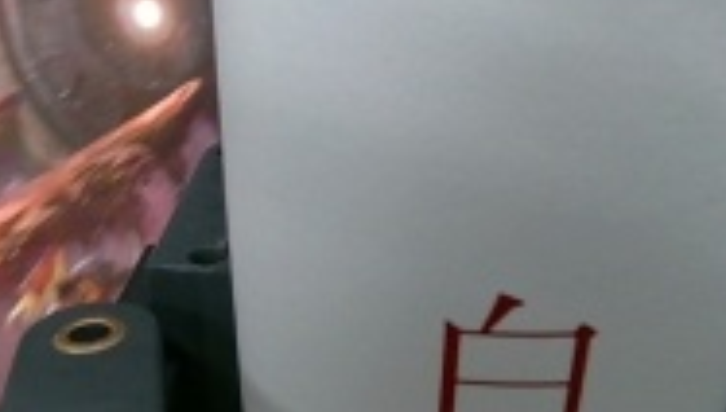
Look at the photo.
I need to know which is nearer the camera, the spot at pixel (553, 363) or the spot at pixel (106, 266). The spot at pixel (553, 363)
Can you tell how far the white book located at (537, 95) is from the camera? 0.055 m
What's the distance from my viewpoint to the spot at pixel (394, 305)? 0.064 m
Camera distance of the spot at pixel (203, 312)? 0.081 m
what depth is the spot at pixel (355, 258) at 0.063 m
